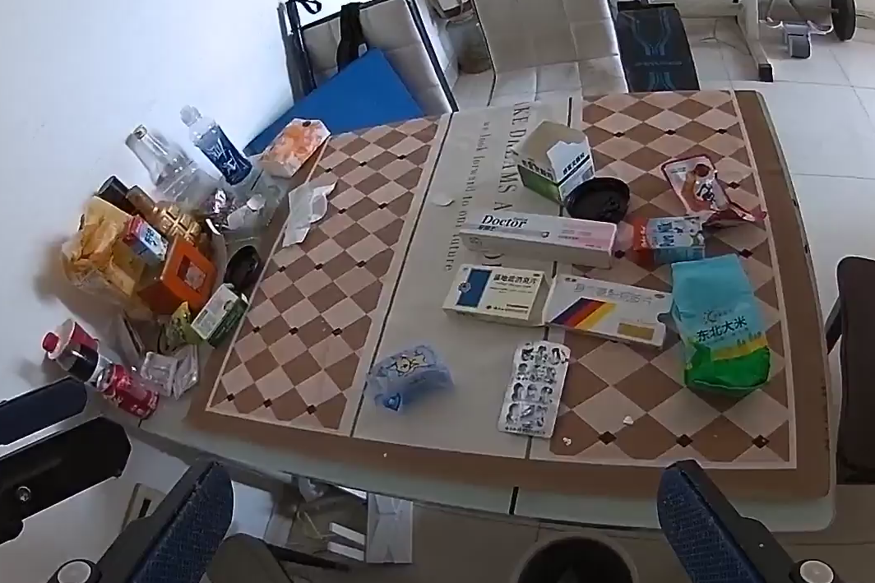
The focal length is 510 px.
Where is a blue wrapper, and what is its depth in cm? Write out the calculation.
Location: (410, 374)
Opposite edges: (393, 354), (416, 401)
Size in the image = sqrt((416 - 393)**2 + (401 - 354)**2) = 52 px
Real size ~ 6.2 cm
Depth = focal length * real size / size in the image = 510 * 6.2 / 52 = 60.8 cm
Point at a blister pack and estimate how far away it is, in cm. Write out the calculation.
Location: (534, 390)
Opposite edges: (508, 382), (561, 395)
Size in the image = sqrt((561 - 508)**2 + (395 - 382)**2) = 55 px
Real size ~ 6.1 cm
Depth = focal length * real size / size in the image = 510 * 6.1 / 55 = 56.6 cm
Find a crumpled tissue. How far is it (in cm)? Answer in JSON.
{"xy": [307, 209], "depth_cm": 85.7}
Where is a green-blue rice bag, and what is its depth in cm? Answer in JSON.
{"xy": [721, 327], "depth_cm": 47.2}
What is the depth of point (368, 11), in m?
1.177
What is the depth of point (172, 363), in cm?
77.8
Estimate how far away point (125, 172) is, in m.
0.847
